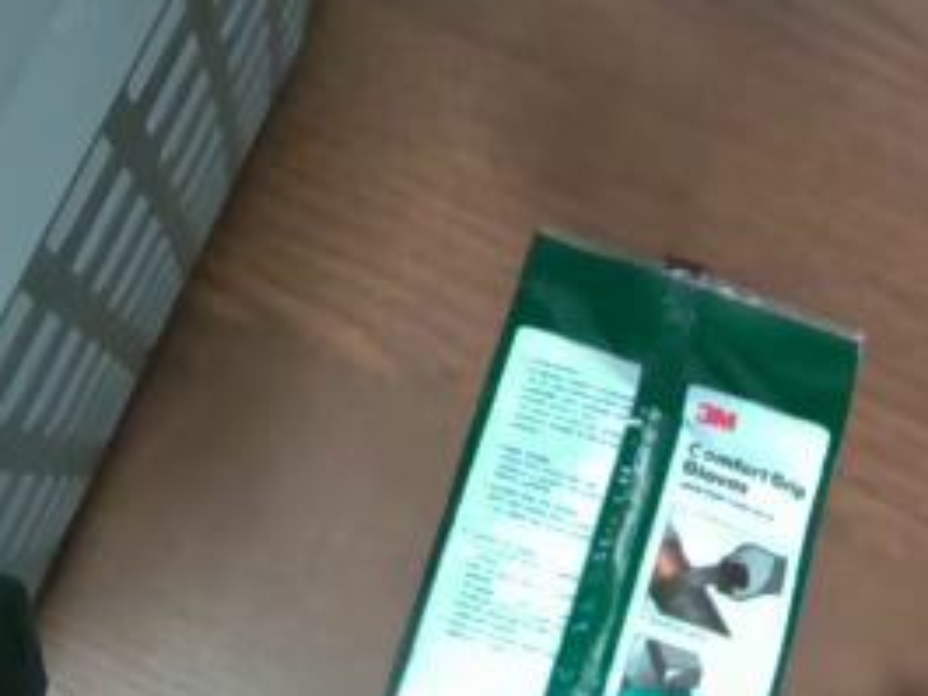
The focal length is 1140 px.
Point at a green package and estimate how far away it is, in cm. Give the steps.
Pixel: (583, 694)
Edge pixels: (439, 542), (785, 654)
Size in the image = √((785 − 439)² + (654 − 542)²) = 364 px
True size ≈ 13.4 cm
Distance from the camera = focal length × true size ÷ size in the image = 1140 × 13.4 ÷ 364 = 42.0 cm
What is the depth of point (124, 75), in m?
0.182
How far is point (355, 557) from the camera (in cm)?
42.3
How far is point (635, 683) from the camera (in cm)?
40.7
